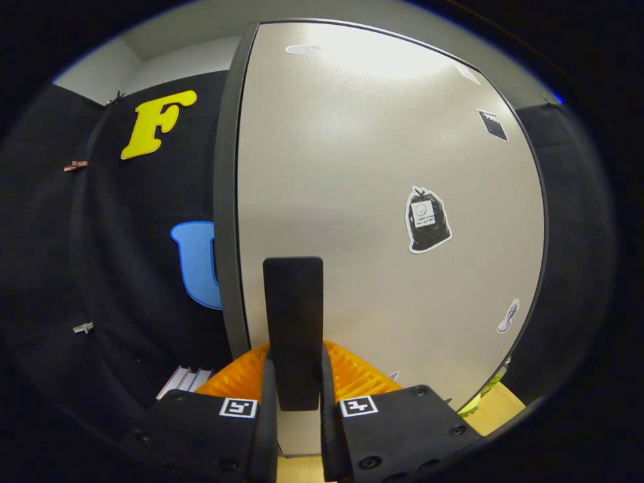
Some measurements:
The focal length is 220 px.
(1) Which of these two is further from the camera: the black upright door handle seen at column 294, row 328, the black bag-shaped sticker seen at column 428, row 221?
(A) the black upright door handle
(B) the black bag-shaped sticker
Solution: B
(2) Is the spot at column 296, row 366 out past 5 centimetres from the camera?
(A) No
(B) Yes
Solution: B
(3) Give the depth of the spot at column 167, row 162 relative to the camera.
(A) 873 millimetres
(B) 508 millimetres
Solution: B
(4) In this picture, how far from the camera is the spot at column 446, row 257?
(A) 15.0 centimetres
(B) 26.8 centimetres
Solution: A
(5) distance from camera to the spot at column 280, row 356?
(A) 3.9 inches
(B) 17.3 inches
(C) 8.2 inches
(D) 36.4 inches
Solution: A
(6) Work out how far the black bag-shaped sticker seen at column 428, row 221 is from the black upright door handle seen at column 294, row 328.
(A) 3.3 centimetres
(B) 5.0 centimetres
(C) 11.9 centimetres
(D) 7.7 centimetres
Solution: C
